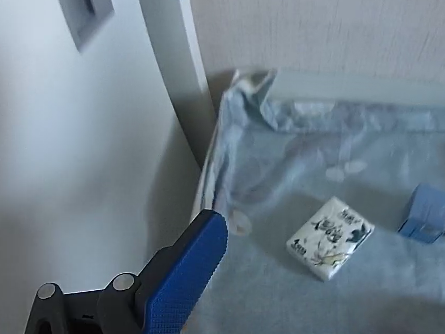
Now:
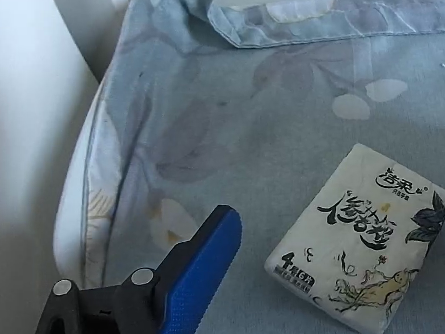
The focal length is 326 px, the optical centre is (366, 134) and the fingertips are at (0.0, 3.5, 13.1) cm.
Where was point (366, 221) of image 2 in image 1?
[331, 230]
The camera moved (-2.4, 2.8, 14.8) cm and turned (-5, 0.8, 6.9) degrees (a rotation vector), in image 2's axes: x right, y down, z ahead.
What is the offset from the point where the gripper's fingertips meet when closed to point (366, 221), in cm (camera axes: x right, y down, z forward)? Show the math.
Match in image 1: (331, 230)
Lens distortion: too large to triangulate
Depth ≈ 11.2 cm
Right of the camera = (x - centre x) · depth / focal length = (366 - 366) · 11.2 / 326 = 0.0 cm
Down from the camera = (y - centre y) · depth / focal length = (221 - 134) · 11.2 / 326 = 3.0 cm
From the fingertips = (right, down, depth) - fingertips = (0.0, 3.0, 11.2) - (0.0, 3.5, 13.1) = (0.0, -0.5, -1.9) cm
Between the fingers? yes
